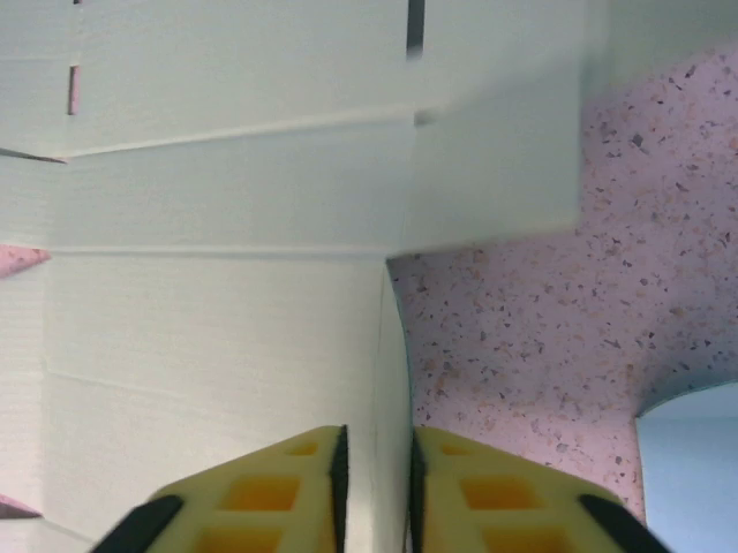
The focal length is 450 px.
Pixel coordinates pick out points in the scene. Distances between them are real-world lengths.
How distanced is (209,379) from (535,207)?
0.416 feet

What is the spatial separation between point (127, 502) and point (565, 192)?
7.45 inches

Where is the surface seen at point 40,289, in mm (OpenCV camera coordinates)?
(-131, 3, 177)

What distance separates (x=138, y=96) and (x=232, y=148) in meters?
0.046

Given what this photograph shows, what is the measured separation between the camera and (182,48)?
169 millimetres

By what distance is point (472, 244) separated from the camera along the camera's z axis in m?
0.154

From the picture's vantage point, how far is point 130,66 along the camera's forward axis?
0.174 m

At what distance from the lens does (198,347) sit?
16.2cm

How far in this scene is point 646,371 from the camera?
0.146 metres

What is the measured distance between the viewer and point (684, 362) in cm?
14.4

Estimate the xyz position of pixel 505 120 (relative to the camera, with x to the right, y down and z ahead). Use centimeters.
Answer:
(4.5, -5.4, 15.0)

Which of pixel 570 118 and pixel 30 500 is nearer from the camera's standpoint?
pixel 570 118

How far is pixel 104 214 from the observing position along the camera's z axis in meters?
0.174

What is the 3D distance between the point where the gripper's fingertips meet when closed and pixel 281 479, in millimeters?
28

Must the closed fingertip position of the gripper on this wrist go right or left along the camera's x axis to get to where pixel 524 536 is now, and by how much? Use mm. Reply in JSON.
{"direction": "right", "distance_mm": 18}

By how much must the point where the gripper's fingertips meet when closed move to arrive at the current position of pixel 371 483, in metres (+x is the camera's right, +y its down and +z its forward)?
(-0.001, 0.030, 0.051)

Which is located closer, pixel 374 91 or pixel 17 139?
pixel 374 91

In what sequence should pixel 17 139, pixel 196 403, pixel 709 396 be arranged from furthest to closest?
pixel 17 139 → pixel 196 403 → pixel 709 396

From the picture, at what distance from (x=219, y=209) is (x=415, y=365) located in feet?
0.296

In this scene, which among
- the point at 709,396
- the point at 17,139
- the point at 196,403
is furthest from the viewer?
the point at 17,139

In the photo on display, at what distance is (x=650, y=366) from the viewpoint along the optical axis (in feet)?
0.477

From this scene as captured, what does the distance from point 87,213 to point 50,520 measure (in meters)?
0.119

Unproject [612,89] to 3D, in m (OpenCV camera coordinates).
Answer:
(0.082, -0.065, 0.152)

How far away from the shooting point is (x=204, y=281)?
164mm

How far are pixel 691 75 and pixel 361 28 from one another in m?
0.112

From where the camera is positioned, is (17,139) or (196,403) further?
(17,139)

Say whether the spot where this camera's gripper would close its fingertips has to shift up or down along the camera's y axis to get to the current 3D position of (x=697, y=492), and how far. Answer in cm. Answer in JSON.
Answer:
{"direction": "down", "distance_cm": 3.1}
